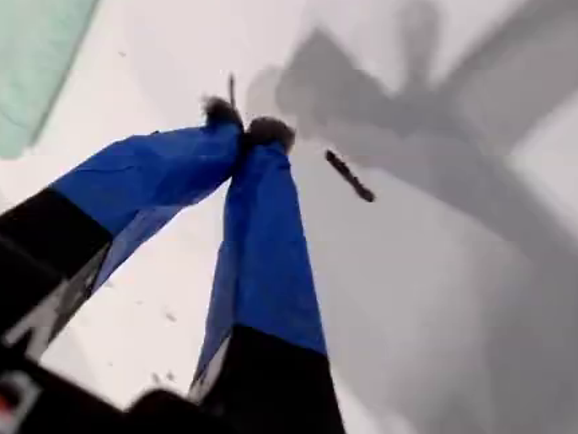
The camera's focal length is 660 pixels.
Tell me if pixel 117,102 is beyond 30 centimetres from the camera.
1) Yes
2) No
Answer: 2)
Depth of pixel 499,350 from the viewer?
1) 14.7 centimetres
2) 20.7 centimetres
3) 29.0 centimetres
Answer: 1)
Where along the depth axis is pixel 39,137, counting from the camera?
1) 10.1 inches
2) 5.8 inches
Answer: 1)
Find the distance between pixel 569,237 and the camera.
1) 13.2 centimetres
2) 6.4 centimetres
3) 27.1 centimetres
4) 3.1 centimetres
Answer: 1)
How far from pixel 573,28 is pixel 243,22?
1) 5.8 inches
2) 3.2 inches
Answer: 2)
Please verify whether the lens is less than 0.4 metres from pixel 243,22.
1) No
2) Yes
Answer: 2)
